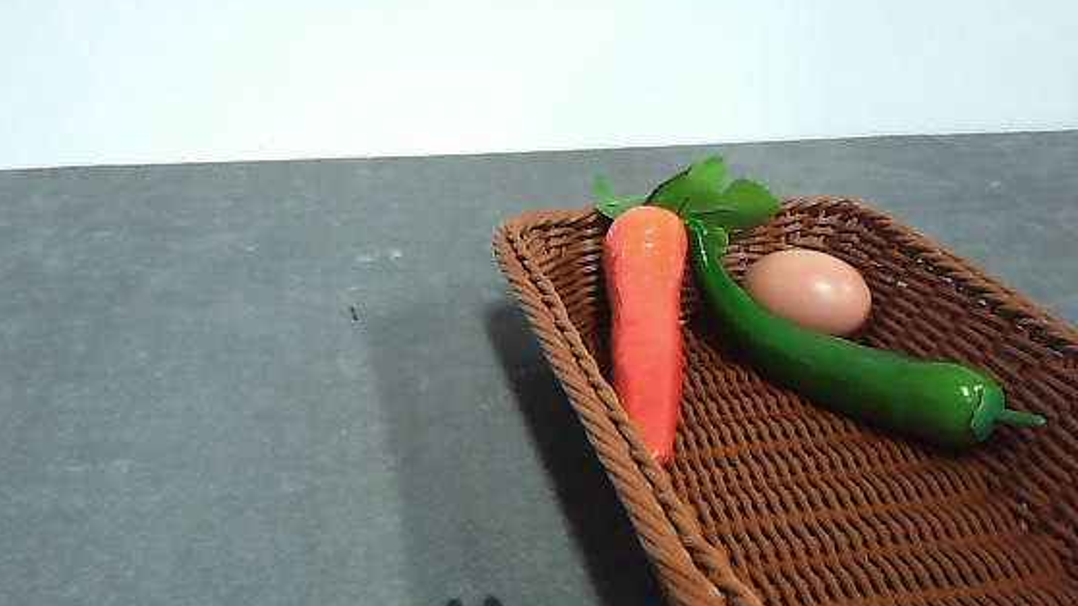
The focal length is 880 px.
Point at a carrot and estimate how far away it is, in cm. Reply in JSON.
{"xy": [646, 238], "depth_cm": 39.0}
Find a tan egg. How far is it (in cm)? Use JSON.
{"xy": [810, 286], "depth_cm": 40.4}
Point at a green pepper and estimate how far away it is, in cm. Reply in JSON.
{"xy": [943, 402], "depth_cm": 33.0}
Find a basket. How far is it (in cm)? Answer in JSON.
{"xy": [870, 585], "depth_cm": 28.7}
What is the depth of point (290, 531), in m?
0.325
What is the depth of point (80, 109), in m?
0.659
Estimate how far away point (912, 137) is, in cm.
78.4
